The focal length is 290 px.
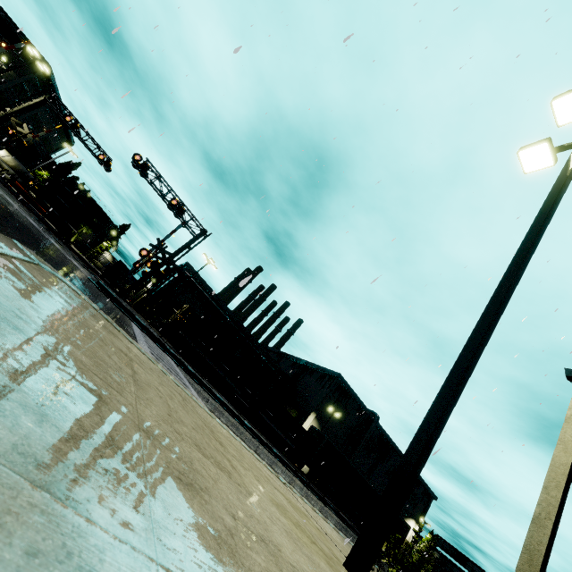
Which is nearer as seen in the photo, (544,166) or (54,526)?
(54,526)

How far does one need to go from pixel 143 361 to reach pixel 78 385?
244cm

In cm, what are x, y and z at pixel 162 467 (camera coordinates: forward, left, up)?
(124, 54, -79)

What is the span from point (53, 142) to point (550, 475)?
263 feet

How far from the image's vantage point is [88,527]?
0.63 metres

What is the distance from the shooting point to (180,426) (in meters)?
2.17

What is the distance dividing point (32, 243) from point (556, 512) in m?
12.0

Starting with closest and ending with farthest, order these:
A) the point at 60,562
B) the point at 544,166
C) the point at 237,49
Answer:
the point at 60,562 → the point at 237,49 → the point at 544,166

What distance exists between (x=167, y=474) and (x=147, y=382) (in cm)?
157

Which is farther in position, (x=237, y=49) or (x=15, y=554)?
(x=237, y=49)

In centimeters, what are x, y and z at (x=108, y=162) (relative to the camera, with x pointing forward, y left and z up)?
(2939, 1823, 1272)

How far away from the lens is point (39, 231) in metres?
13.3

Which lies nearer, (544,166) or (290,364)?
(544,166)

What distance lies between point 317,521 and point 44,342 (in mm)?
4942

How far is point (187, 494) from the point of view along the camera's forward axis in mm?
1218

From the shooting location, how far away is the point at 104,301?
1032 cm

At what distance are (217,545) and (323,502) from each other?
80.8ft

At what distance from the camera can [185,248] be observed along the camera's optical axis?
24688 millimetres

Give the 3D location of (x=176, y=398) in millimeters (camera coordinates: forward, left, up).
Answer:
(3205, 1227, -1257)

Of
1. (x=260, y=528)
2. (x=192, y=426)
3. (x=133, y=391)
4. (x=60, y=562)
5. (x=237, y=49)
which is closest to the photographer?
(x=60, y=562)

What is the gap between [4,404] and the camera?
0.74m

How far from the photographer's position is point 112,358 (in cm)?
220

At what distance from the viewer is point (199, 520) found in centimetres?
111
